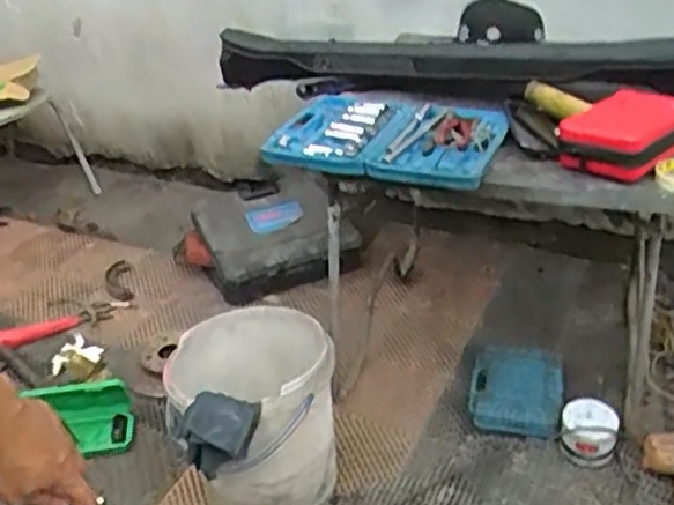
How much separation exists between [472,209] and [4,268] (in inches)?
54.64

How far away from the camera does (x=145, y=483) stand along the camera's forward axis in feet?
5.029

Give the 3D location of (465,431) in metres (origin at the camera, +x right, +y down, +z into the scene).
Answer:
(0.268, 0.374, 1.591)

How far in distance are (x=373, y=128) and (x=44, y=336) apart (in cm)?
109.9

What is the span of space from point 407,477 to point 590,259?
37.21 inches

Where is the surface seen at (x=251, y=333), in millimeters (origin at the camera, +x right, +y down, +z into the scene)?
(-172, 162, 1537)

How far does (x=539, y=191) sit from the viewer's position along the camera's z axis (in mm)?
1137

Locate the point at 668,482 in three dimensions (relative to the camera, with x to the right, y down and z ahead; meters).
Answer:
(0.619, 0.429, 1.418)

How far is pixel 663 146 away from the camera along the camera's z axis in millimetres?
1146

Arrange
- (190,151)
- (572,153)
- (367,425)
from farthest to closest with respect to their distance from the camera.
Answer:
1. (190,151)
2. (367,425)
3. (572,153)

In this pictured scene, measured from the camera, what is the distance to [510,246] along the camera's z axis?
7.138 feet

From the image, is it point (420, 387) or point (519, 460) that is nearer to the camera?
point (519, 460)

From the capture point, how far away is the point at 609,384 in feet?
5.852

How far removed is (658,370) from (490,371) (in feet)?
1.313

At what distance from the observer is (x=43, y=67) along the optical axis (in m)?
2.604

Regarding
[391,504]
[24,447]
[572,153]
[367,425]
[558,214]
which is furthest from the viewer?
[558,214]

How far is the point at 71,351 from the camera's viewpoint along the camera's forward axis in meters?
1.820

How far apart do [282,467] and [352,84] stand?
74.9 centimetres

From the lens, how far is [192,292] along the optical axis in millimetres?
2033

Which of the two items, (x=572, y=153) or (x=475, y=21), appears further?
(x=475, y=21)

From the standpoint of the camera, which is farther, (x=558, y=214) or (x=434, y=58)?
(x=558, y=214)

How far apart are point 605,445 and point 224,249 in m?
1.037

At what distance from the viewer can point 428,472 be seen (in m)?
1.496
